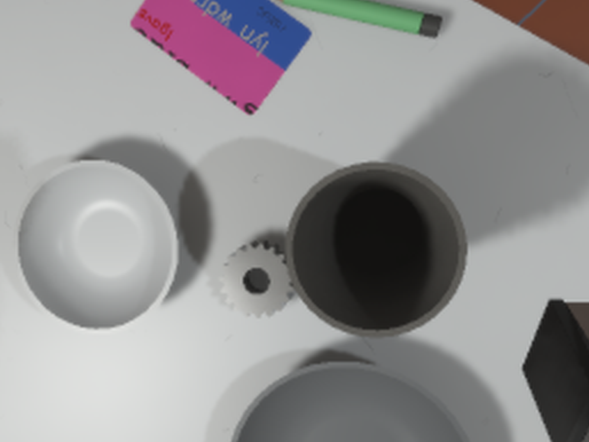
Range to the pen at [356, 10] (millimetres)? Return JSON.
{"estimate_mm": 411}
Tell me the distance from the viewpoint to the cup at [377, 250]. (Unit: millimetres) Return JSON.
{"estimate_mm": 425}
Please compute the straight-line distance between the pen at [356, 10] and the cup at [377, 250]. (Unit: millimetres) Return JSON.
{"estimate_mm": 122}
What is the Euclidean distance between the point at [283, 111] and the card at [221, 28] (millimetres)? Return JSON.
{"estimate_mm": 55}
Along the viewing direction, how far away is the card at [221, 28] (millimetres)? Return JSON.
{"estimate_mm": 429}
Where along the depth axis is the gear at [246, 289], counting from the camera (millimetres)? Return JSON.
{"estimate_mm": 420}
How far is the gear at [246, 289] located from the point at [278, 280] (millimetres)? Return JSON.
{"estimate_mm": 18}
